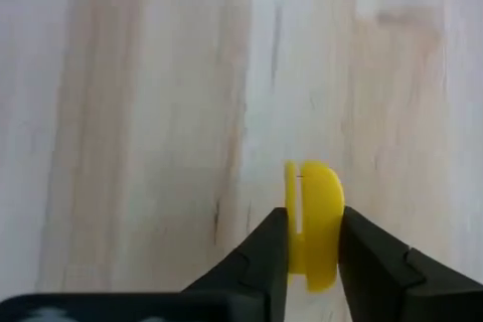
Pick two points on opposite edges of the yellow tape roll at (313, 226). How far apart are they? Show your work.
Actual size ≈ 4.1 cm
Edges: (314, 161), (314, 292)
Size in pixels = 292 − 161 = 131 px
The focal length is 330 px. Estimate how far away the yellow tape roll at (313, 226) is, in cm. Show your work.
Depth = focal length × actual size ÷ size in pixels = 330 × 4.1 ÷ 131 = 10.3 cm
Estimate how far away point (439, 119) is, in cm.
14.4
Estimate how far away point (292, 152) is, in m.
0.13
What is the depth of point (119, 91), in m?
0.13
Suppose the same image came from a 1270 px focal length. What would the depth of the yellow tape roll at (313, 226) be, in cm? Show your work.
Depth = focal length × actual size ÷ size in pixels = 1270 × 4.1 ÷ 131 = 39.7 cm
